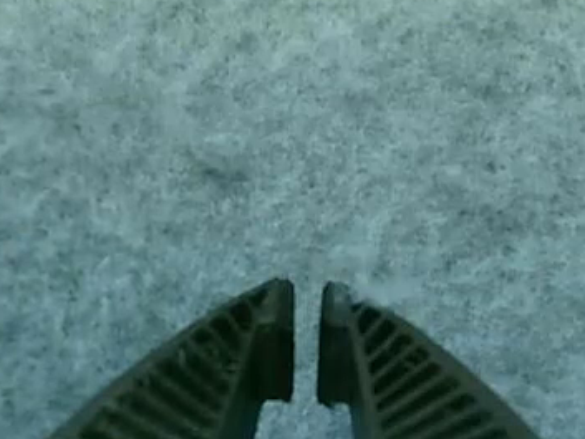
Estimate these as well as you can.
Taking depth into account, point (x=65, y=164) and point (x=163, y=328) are 4.1 cm apart.
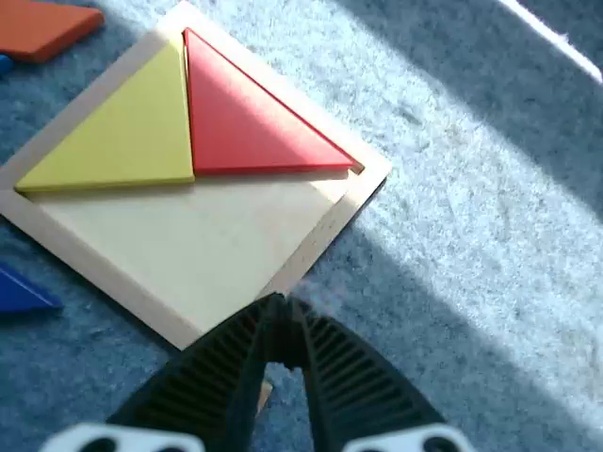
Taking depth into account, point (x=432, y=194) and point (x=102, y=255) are 14.9 cm apart.
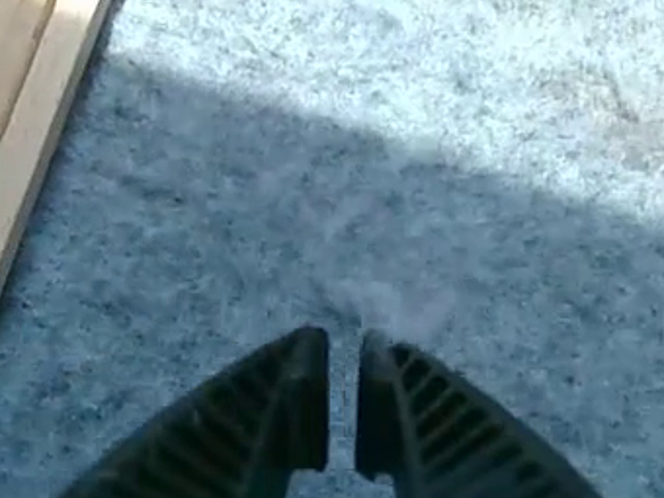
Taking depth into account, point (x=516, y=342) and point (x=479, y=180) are 4.1 cm apart.
